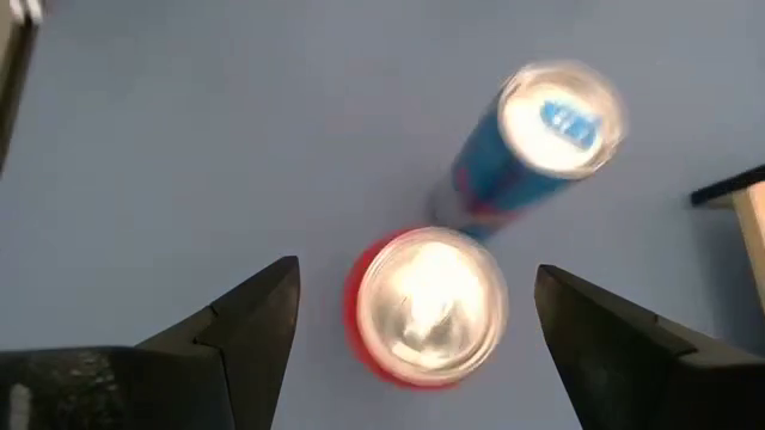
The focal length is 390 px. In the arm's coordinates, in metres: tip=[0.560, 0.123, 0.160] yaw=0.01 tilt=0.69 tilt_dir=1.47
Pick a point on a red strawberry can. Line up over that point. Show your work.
Red strawberry can: pixel (421, 303)
Going straight down, the gripper lands at: (404, 299)
Gap right in the picture: about 0.006 m
Gap up in the picture: about -0.001 m
Picture right, in the arm's axes = (cos(yaw), sin(yaw)) = (cos(0.01), sin(0.01)) = (1.000, 0.010)
Picture up, in the arm's axes = (-sin(yaw), cos(yaw)) = (-0.010, 1.000)
Move = gap right * picture right + gap up * picture up = 0.006 * (1.000, 0.010) + (-0.001) * (-0.010, 1.000) = (0.006, -0.001) m
Goal = tip + move = (0.560, 0.123) + (0.006, -0.001) = (0.566, 0.122) m
Length of the move = sqrt(0.006^2 + (-0.001)^2) = 0.006 m
Lined up before the move (within 0.02 m)? 0.006 < 0.02, so yes
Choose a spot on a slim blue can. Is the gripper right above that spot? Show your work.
Slim blue can: pixel (544, 131)
Going straight down, the gripper lands at: (404, 299)
Gap right in the picture: about 0.057 m
Gap up in the picture: about 0.066 m
Picture right, in the arm's axes = (cos(yaw), sin(yaw)) = (cos(0.01), sin(0.01)) = (1.000, 0.010)
Picture up, in the arm's axes = (-sin(yaw), cos(yaw)) = (-0.010, 1.000)
Move = gap right * picture right + gap up * picture up = 0.057 * (1.000, 0.010) + 0.066 * (-0.010, 1.000) = (0.056, 0.067) m
Goal = tip + move = (0.560, 0.123) + (0.056, 0.067) = (0.616, 0.190) m
Length of the move = sqrt(0.056^2 + 0.067^2) = 0.087 m
Lined up (within 0.02 m)? 0.087 >= 0.02, so no
